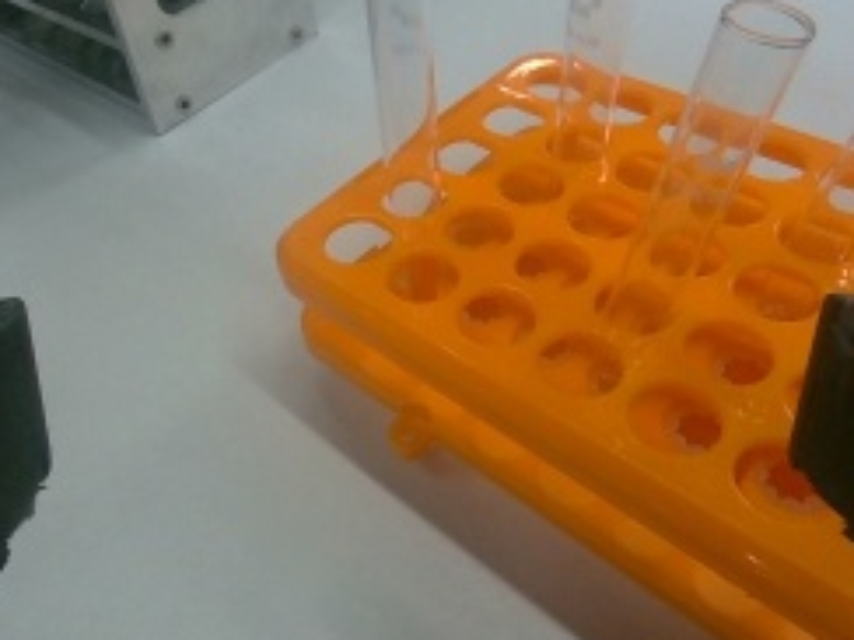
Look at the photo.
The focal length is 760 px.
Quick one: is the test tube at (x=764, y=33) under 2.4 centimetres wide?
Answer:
Yes.
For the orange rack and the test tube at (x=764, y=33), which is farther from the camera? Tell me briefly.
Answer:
Looks like the orange rack.
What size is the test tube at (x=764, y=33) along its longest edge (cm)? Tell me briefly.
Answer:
7 centimetres.
